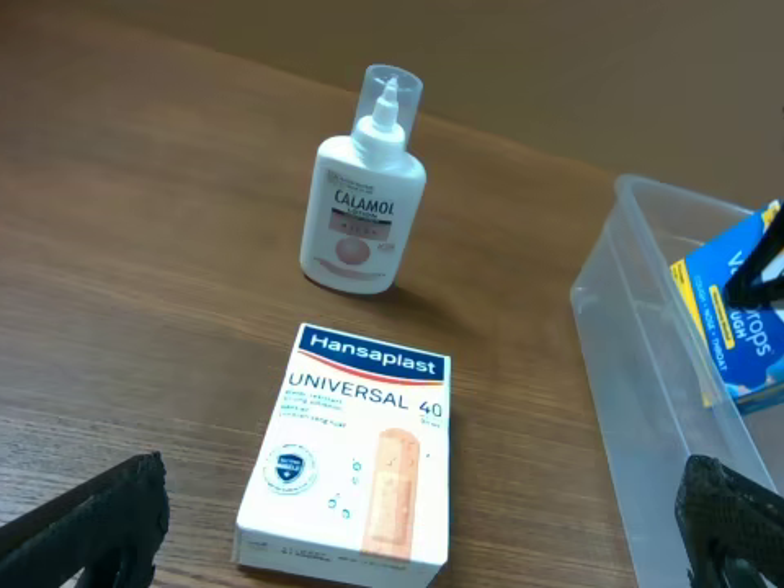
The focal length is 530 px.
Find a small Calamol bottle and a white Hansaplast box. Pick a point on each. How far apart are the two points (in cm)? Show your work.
Small Calamol bottle: pixel (368, 177), depth ≈ 28.7 cm
White Hansaplast box: pixel (343, 520), depth ≈ 20.3 cm
Offset in the image plane ≈ 15.0 cm
Depth offset = 28.7 - 20.3 = 8.4 cm
Straight-line distance = sqrt(offset in the image plane^2 + depth offset^2) = sqrt(15.0^2 + 8.4^2) = 17.2 cm
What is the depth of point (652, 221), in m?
0.387
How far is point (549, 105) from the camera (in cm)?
58.1
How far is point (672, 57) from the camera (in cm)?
54.0
